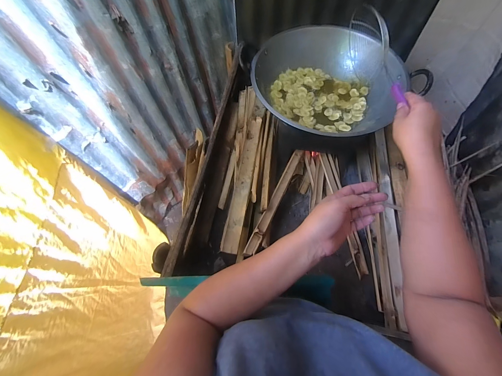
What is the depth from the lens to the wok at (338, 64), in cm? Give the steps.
Edges: (250, 80), (410, 80)
Actual size across the line of sight ≈ 44.6 cm
Size in the image = 410 - 250 = 160 px
Focal length ≈ 230 px
Depth = focal length * actual size / size in the image = 230 * 44.6 / 160 = 64.1 cm
